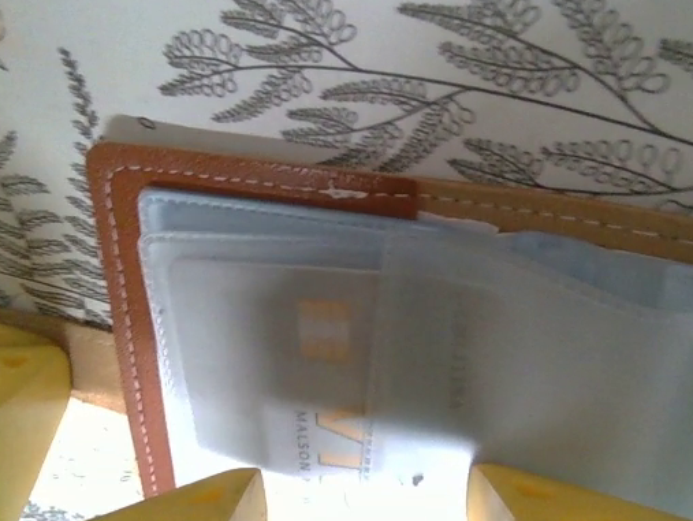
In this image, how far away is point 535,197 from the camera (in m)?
0.077

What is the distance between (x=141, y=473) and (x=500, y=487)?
8.7 centimetres

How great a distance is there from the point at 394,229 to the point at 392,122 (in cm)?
1.6

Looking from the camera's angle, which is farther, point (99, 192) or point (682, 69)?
point (99, 192)

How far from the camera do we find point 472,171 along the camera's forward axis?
0.080 metres

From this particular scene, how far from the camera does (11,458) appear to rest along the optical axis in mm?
96

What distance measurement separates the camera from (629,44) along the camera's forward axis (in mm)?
68

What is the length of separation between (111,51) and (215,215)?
0.032m

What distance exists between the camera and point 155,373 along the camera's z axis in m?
0.108

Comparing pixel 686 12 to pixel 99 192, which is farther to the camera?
pixel 99 192

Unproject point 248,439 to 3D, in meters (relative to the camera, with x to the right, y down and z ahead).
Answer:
(-0.019, 0.035, 0.102)

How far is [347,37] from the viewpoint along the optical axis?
0.257 ft

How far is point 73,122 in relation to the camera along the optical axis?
9.8 centimetres

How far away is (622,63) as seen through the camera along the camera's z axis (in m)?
0.069

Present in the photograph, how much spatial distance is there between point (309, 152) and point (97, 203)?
0.043 metres

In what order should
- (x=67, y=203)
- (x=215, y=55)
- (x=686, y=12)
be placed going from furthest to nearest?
1. (x=67, y=203)
2. (x=215, y=55)
3. (x=686, y=12)

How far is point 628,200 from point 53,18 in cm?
9.6

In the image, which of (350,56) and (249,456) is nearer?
(350,56)

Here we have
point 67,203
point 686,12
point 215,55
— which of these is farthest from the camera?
point 67,203

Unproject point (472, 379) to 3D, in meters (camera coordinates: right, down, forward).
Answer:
(0.020, 0.019, 0.083)

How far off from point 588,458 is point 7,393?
0.100 metres

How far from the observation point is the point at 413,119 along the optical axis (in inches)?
3.13

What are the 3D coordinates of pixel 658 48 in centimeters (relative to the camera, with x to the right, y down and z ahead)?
(3.9, -2.7, 6.7)
